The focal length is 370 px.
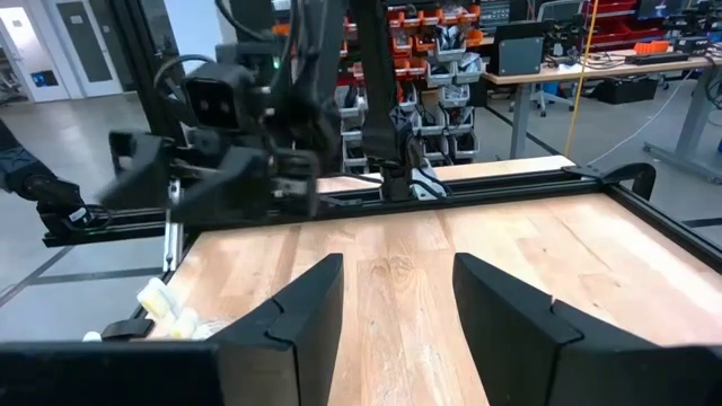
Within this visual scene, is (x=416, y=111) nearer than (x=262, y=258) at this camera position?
No

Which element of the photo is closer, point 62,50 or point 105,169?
point 105,169

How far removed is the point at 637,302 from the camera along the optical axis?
0.41 metres

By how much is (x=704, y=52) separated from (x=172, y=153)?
9.449 ft

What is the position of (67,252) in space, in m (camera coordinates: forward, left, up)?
(2.246, 1.835, -0.293)

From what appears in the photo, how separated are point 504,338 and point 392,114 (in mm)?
517

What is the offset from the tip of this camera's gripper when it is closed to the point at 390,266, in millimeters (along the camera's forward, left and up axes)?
(406, -29, -69)

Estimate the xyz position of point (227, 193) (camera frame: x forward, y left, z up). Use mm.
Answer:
(268, 100, 8)

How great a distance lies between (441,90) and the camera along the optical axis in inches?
84.53

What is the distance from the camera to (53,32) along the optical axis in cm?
444.9

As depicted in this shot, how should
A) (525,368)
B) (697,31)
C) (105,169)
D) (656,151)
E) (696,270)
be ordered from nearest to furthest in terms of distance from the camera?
(525,368) → (696,270) → (697,31) → (656,151) → (105,169)

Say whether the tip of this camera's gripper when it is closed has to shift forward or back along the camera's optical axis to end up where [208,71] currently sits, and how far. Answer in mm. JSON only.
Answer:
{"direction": "forward", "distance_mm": 187}

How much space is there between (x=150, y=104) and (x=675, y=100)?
4.77 metres

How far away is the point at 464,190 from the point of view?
2.200ft

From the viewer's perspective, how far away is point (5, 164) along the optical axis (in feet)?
1.77

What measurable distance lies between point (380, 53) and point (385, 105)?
7.4cm

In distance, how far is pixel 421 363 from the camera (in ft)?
1.22

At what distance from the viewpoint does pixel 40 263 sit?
215.3 cm

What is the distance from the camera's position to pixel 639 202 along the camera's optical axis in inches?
22.64

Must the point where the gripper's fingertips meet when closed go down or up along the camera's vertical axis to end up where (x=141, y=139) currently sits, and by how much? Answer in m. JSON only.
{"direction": "up", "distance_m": 0.071}

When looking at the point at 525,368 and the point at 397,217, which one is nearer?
the point at 525,368

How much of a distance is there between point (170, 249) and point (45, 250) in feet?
7.96

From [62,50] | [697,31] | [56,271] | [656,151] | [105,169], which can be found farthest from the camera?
[62,50]

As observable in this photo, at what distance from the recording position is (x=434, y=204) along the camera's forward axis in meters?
0.64

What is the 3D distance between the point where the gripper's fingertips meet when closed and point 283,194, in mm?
202

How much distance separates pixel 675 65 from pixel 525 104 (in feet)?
2.52

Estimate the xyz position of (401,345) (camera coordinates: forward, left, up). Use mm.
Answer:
(393, -41, -152)
